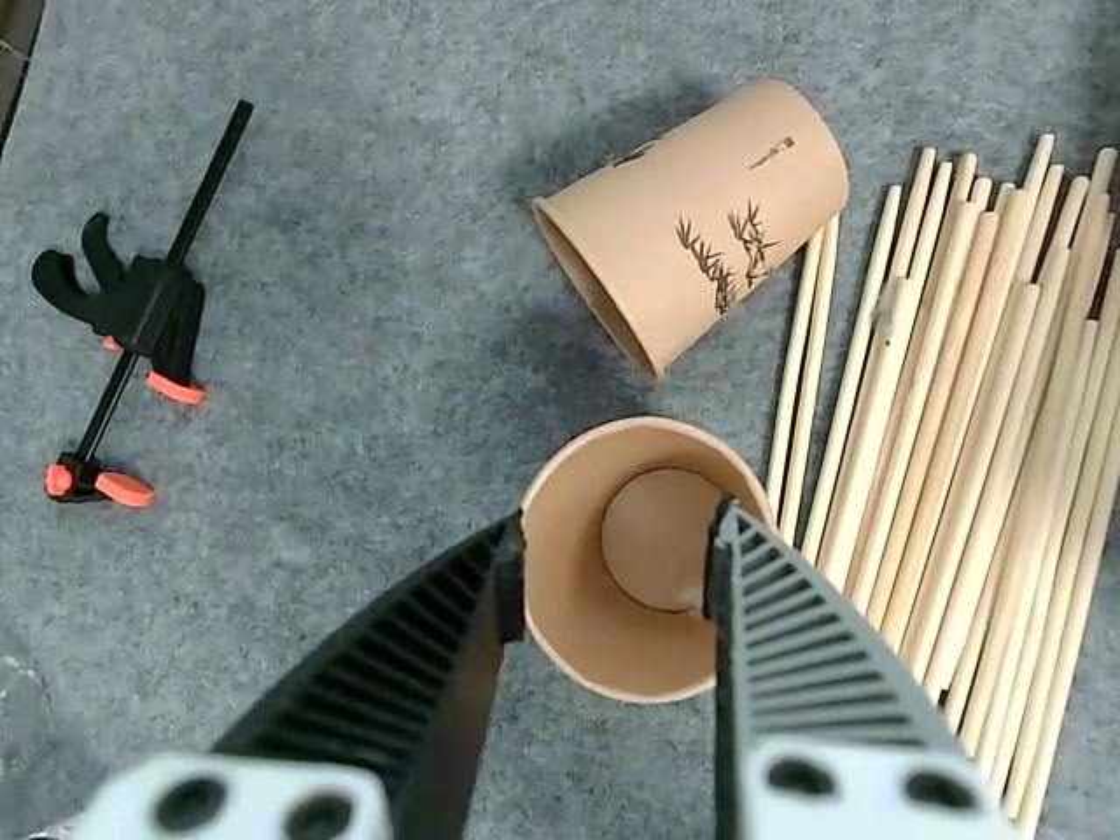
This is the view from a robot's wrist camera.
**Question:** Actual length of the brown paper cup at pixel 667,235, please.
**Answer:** It comes to about 10.4 centimeters.

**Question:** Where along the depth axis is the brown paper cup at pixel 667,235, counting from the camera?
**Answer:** The depth is 24.1 centimeters.

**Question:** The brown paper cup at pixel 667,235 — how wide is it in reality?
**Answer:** I'd put it at 5.8 centimeters.

